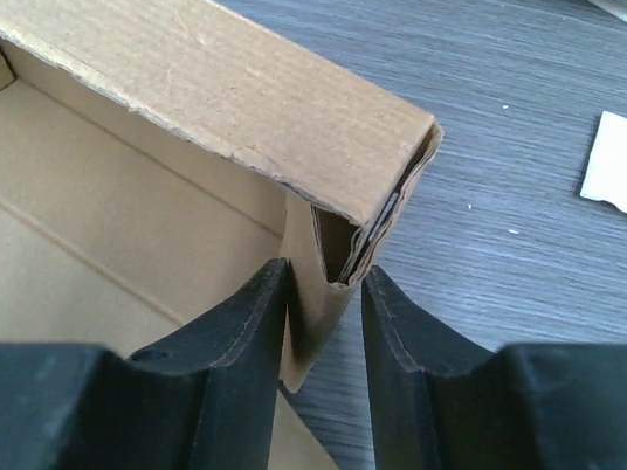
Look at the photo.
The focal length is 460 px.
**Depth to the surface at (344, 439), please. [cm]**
16.7

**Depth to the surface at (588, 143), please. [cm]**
21.1

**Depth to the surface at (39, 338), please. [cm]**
17.2

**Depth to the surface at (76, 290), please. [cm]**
17.7

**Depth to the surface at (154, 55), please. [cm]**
10.4

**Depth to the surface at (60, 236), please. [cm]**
18.4

